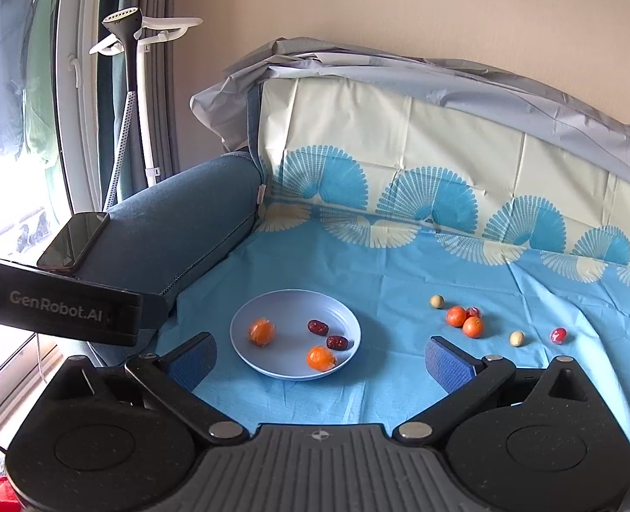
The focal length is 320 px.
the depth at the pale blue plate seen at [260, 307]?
Around 20.6 inches
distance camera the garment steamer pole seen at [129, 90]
Around 28.3 inches
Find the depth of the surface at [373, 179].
Around 31.7 inches
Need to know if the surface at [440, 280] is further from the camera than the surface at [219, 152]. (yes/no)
No
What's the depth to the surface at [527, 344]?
Around 18.3 inches
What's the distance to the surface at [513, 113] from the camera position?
Around 25.6 inches
